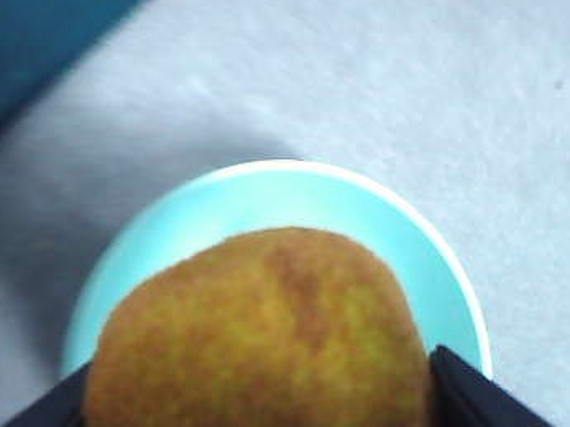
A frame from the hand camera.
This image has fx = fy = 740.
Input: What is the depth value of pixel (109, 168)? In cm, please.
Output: 26.6 cm
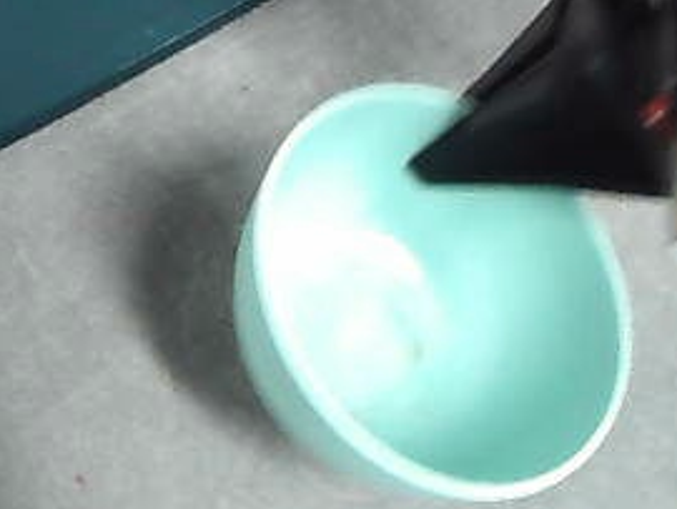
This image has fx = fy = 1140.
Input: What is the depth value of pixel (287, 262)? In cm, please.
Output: 37.9 cm
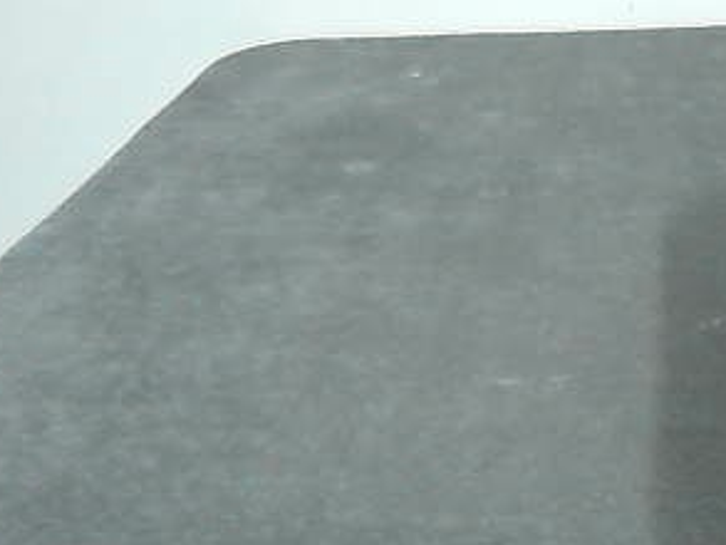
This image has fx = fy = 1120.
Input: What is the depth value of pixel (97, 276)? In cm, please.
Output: 48.2 cm
